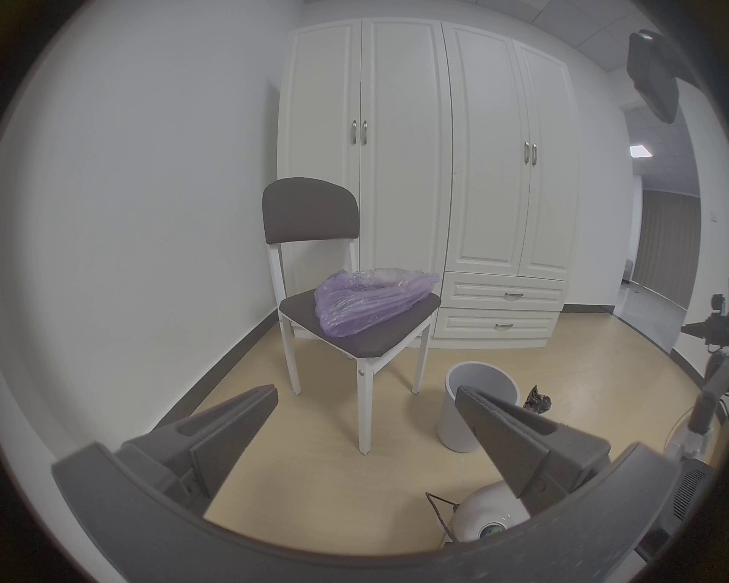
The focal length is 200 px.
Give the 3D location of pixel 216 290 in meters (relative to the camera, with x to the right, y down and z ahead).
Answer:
(-0.664, -0.006, 0.761)

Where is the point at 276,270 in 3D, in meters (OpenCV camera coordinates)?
(-0.262, -0.067, 0.560)

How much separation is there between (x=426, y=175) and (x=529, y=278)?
0.723 m

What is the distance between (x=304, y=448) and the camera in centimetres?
52.1

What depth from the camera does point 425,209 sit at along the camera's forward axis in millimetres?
793

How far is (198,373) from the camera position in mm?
635

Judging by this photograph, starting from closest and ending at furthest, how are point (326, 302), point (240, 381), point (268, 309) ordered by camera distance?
1. point (326, 302)
2. point (240, 381)
3. point (268, 309)

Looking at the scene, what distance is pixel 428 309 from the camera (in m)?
0.530

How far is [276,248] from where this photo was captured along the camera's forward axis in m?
0.550

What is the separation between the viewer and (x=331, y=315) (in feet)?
1.204

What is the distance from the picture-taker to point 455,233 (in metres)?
0.812

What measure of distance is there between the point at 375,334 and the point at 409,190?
26.24 inches

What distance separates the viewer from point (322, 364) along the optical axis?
3.040 ft

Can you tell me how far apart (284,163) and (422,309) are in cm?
87.8

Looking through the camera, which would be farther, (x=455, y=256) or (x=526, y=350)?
(x=526, y=350)

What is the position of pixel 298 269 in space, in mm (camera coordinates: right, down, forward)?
(-329, -116, 955)

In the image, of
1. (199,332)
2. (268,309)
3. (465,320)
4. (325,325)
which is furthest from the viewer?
(268,309)

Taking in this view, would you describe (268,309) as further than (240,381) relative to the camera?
Yes

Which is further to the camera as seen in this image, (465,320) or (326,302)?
(465,320)

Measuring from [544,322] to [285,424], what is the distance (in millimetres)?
1405

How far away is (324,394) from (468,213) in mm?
986

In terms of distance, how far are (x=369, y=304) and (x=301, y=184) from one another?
0.445 m

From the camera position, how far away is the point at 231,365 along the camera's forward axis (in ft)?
2.722
